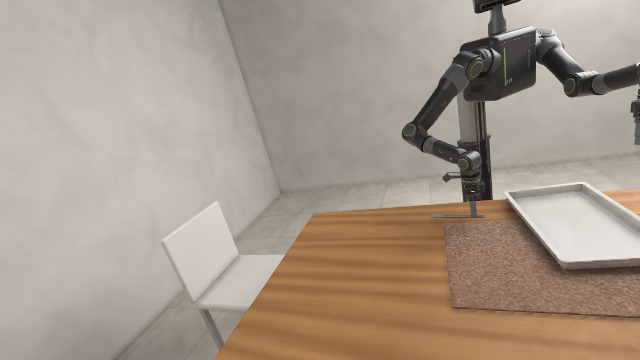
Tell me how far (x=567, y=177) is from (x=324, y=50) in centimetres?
278.0

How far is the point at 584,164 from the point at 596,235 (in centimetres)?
266.4

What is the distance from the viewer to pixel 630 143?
2778 mm

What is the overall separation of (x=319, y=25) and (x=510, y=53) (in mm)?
2475

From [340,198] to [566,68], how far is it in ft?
8.635

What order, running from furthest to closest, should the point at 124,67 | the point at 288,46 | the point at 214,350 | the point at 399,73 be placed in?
the point at 288,46 → the point at 399,73 → the point at 124,67 → the point at 214,350

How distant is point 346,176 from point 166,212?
2185 millimetres

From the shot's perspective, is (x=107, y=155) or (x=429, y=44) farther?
(x=429, y=44)

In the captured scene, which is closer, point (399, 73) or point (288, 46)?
point (399, 73)

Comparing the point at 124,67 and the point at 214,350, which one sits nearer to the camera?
the point at 214,350

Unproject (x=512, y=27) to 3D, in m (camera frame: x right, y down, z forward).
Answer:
(1.804, -1.429, 2.719)

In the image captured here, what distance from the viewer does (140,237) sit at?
2.295 meters

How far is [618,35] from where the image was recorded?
251.3 cm

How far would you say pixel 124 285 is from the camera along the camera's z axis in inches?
84.40

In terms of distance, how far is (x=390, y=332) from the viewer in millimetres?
792

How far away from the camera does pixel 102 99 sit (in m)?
2.147

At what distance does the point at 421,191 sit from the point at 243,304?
236.5cm

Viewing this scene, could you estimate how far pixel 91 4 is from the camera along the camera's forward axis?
2.150 meters

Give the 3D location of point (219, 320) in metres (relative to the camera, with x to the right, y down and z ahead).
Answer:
(-0.733, 1.024, 2.116)

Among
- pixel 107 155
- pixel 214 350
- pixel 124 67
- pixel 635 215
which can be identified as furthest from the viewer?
pixel 124 67

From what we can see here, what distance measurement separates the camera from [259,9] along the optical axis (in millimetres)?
3385

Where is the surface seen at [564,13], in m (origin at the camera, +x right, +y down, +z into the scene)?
(2.163, -1.473, 2.568)

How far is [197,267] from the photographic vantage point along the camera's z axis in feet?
5.440
